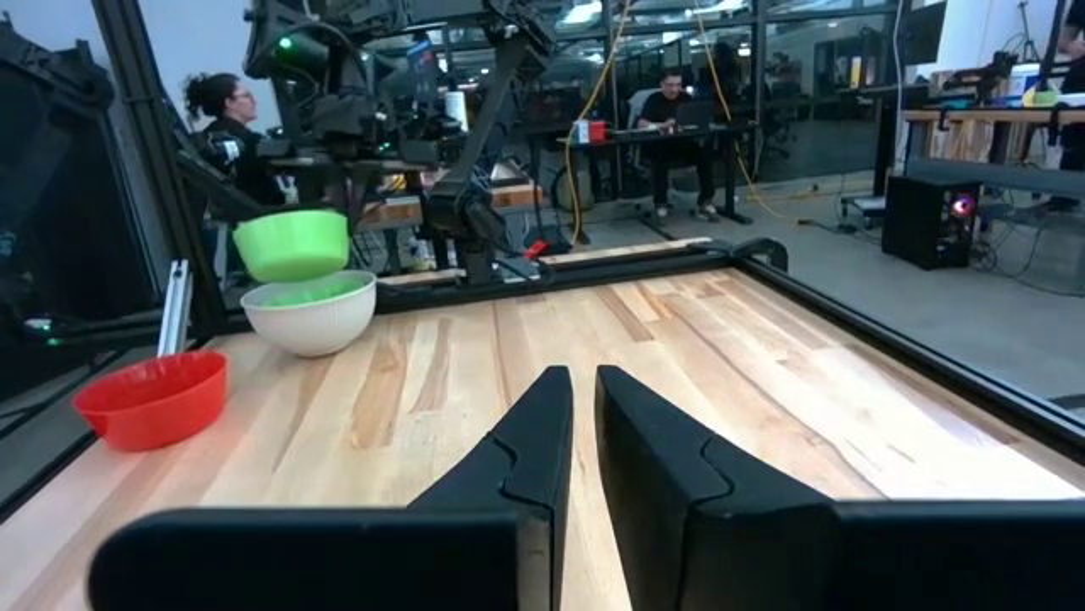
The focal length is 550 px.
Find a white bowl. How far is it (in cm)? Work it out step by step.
Location: (314, 328)
Edges: (252, 327), (374, 305)
Span in pixels = √((374 − 252)² + (327 − 305)²) = 124 px
Real span ≈ 13.0 cm
Depth = focal length × real span / span in pixels = 550 × 13.0 / 124 = 57.7 cm
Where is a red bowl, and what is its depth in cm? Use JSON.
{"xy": [156, 401], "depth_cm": 47.3}
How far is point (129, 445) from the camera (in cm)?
46.7
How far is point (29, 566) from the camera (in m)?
0.35
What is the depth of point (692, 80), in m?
3.70
